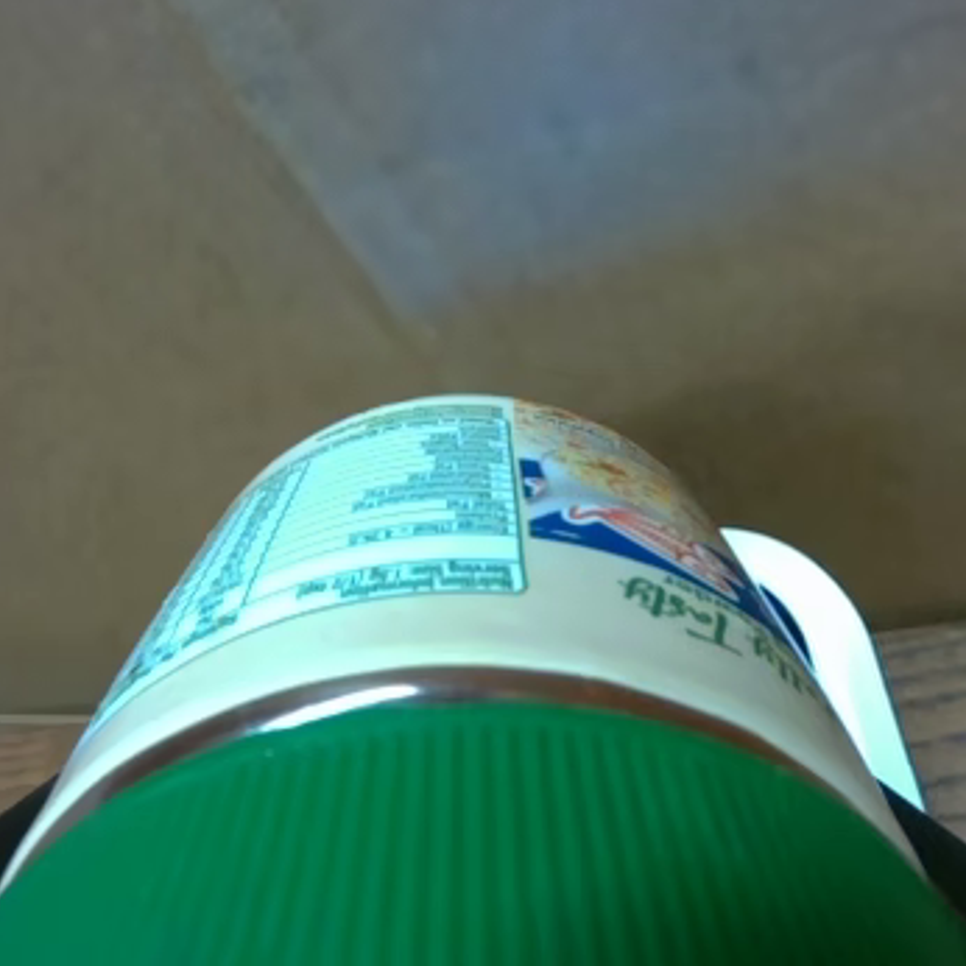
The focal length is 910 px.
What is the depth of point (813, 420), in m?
0.176
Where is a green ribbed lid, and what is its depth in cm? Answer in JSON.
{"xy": [531, 836], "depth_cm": 4.8}
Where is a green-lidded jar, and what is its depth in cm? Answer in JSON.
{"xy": [464, 746], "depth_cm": 5.2}
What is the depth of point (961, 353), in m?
0.158
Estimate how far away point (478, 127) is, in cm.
14.7
